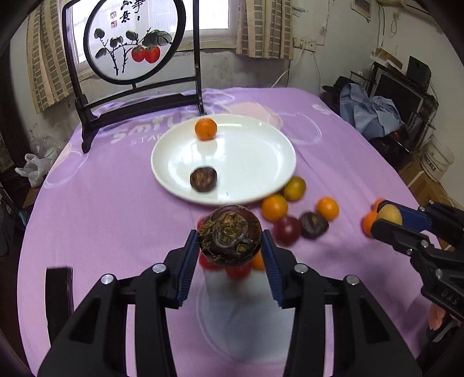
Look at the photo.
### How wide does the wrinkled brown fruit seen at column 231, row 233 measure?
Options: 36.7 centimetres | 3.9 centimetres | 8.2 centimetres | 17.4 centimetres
3.9 centimetres

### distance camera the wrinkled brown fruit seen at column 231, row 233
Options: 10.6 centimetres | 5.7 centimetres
10.6 centimetres

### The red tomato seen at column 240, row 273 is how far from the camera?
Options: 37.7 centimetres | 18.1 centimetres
18.1 centimetres

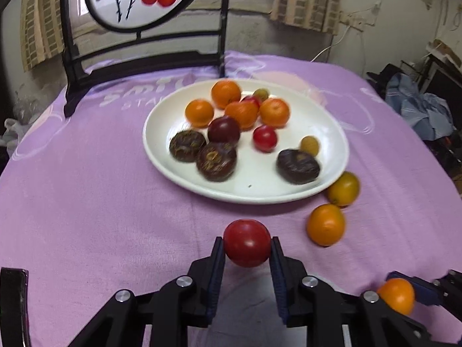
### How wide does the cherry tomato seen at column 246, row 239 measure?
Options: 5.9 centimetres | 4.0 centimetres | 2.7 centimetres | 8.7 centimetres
2.7 centimetres

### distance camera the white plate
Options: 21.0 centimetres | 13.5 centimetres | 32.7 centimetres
21.0 centimetres

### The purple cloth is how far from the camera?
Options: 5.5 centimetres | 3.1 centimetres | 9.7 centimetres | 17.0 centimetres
17.0 centimetres

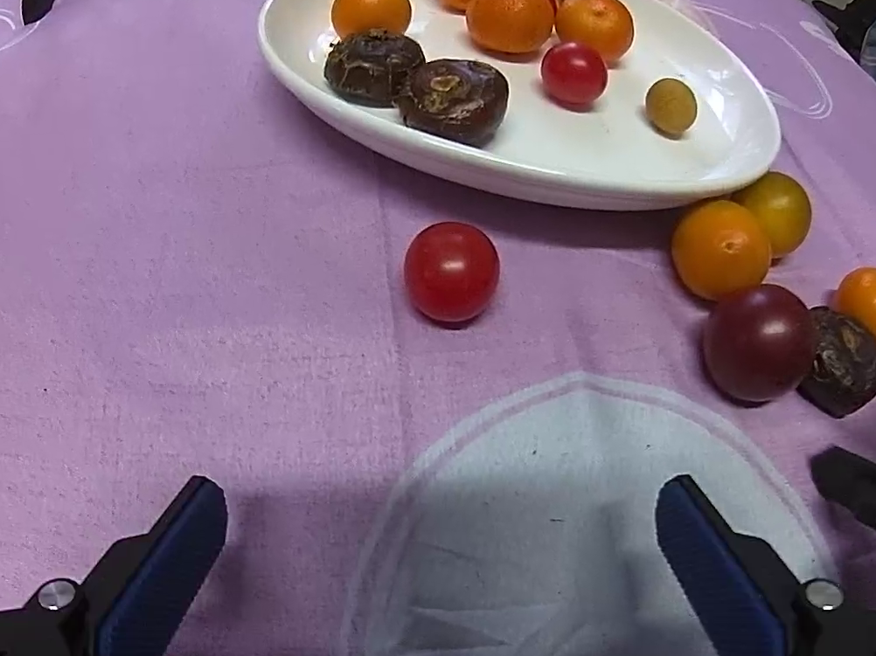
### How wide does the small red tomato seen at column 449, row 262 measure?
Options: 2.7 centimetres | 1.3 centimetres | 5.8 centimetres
2.7 centimetres

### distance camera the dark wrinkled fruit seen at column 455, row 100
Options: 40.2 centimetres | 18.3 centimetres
18.3 centimetres

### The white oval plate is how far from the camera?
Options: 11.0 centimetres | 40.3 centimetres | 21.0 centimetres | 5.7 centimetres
21.0 centimetres

